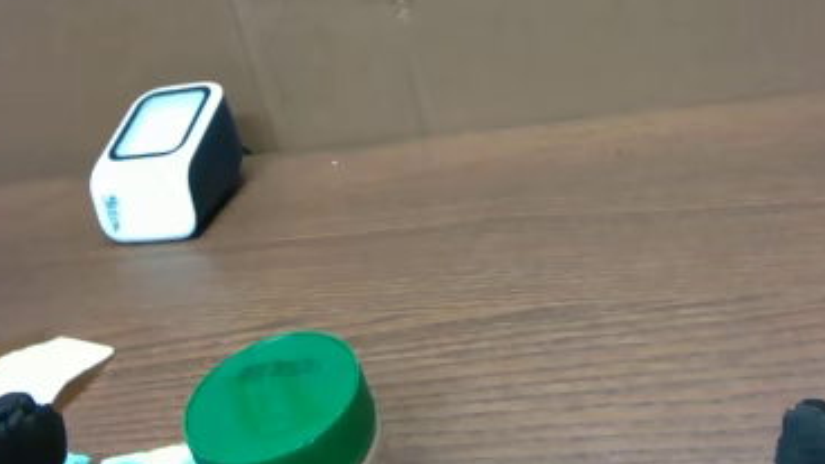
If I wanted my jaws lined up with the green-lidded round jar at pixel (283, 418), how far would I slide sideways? Approximately 0.052 m to the left.
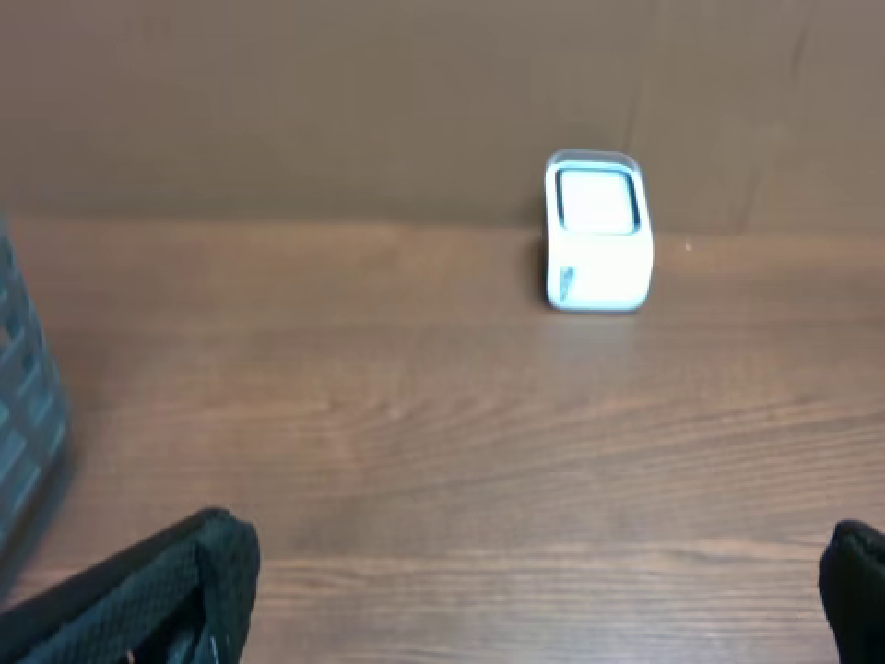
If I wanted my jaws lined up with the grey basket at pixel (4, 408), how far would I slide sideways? Approximately 0.250 m to the left.
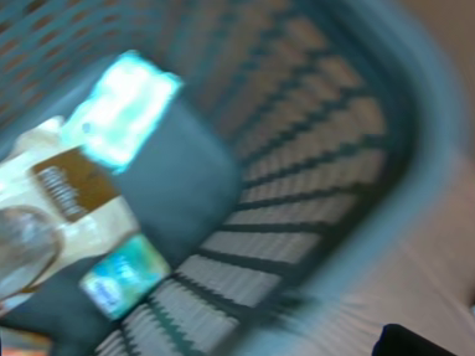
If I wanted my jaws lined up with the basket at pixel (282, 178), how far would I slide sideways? Approximately 0.092 m to the right.
